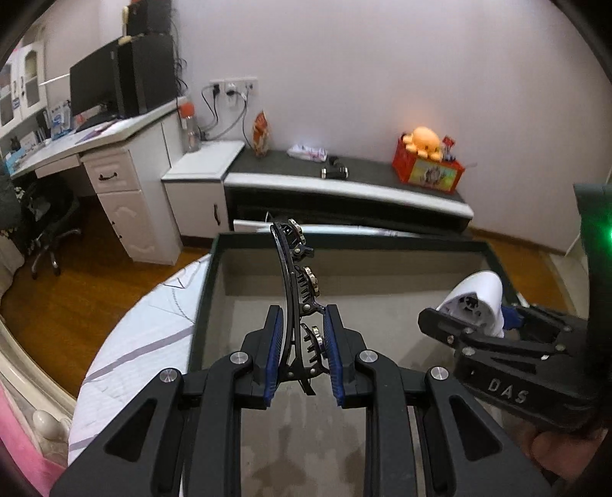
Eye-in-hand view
Query: how far away is pixel 125,399 from the camera in this shot
Give it in m. Answer in a sentence.
Result: Along the camera's viewing axis, pixel 125,399 is 0.121 m out.
Query: how far away is pixel 155,120 from the camera in this shot
Give it in m. Answer in a sentence.
Result: Seen from the camera, pixel 155,120 lies at a depth of 0.742 m.
Query: Give me the depth of pixel 346,72. Give it in m. Answer in a sentence.
Result: The estimated depth of pixel 346,72 from the camera is 0.838 m.
